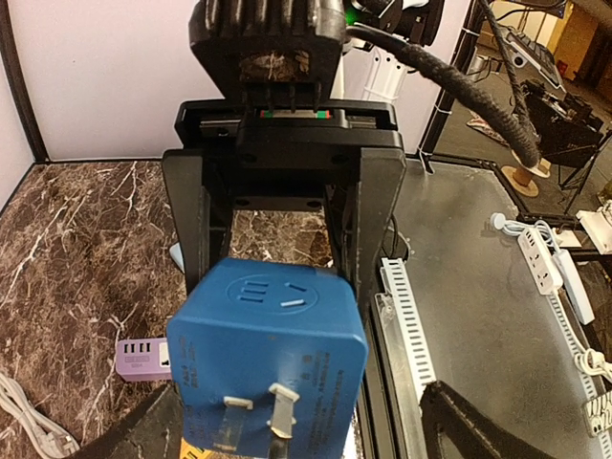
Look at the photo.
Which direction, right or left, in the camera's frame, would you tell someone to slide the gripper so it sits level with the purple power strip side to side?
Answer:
Left.
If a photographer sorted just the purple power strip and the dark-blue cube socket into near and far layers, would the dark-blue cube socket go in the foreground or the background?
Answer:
The foreground.
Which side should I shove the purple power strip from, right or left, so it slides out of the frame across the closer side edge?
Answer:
Right.
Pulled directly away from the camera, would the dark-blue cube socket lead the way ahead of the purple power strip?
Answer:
No.
